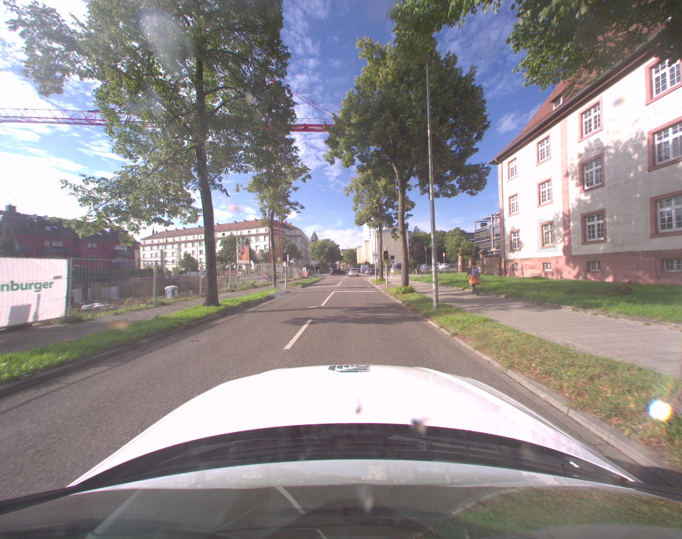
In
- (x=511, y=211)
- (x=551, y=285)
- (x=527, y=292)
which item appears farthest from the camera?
(x=511, y=211)

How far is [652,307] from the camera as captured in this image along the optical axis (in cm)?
630

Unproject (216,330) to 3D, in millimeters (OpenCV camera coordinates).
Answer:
(-3639, 1746, 7207)

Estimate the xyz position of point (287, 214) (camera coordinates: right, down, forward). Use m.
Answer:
(-3.97, -3.59, 17.48)

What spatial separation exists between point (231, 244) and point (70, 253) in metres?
29.6

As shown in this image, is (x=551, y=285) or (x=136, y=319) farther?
(x=551, y=285)

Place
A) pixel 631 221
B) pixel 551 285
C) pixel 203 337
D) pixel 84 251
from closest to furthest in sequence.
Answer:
pixel 203 337, pixel 551 285, pixel 631 221, pixel 84 251

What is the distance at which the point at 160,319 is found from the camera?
7.98 meters

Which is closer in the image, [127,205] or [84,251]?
[127,205]

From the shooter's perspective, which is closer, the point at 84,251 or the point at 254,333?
the point at 254,333

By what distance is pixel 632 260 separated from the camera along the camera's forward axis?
13764 millimetres

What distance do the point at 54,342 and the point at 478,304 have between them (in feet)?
39.4

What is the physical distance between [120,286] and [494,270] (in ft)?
195

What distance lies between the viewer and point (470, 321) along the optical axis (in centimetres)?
662

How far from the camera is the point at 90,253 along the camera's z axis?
53793 millimetres

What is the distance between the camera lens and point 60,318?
25.2 feet

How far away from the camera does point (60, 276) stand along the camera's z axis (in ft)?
25.0

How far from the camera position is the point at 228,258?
58758mm

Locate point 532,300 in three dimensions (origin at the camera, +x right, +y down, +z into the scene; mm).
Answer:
(6669, 1132, 9090)

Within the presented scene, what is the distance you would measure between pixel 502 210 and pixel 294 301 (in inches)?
901

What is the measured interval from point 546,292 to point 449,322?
639 cm

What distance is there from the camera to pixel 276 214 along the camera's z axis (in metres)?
17.1

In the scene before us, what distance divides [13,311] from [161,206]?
4.48 metres
